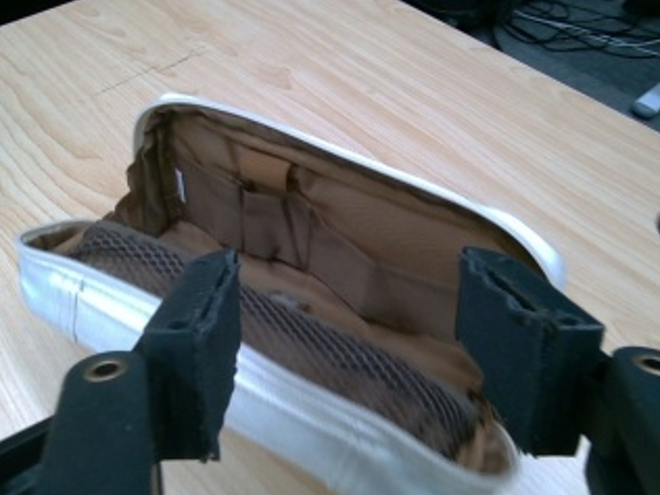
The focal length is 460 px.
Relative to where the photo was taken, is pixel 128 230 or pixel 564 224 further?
pixel 564 224

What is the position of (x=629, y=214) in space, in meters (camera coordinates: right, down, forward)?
(0.207, -0.023, 0.321)

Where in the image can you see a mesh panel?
(328, 347)

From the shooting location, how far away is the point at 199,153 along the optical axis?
0.749 ft

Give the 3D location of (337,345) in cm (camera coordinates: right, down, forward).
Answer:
(0.3, 4.1, 19.0)

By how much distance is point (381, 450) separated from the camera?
142 mm

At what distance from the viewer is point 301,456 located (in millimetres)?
152

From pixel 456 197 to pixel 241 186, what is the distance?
10.7 cm

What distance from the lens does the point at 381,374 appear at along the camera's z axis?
7.13 inches

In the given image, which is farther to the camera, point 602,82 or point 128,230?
point 602,82

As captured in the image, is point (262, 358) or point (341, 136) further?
point (341, 136)

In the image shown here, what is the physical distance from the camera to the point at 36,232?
0.20m

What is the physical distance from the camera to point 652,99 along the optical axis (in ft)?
4.88

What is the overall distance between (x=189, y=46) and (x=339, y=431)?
0.38m

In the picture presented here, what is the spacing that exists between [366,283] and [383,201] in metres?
0.05

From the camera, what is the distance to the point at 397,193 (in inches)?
7.54

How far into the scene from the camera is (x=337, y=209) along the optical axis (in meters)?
0.21

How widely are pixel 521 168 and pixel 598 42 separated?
179.0 cm
